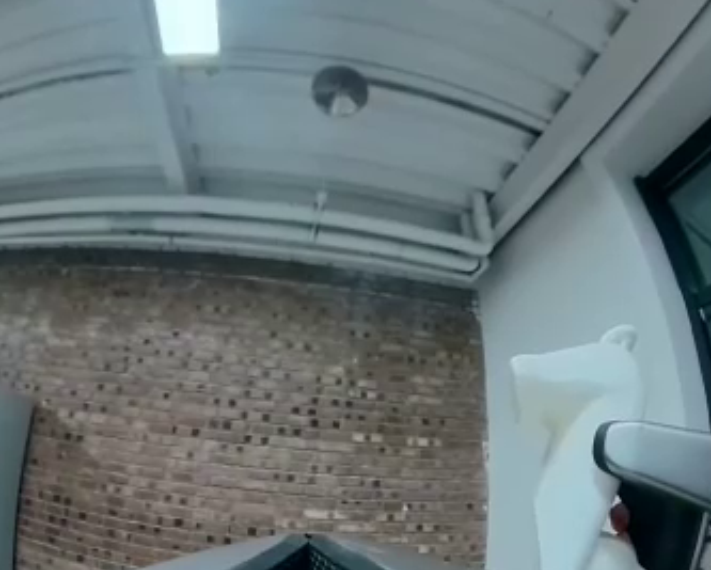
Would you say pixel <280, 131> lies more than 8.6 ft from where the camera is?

no

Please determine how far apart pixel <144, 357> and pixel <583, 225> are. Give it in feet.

7 ft

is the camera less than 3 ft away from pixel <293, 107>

no

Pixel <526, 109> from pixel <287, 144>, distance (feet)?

4 ft

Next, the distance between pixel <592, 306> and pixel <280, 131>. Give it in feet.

5 ft

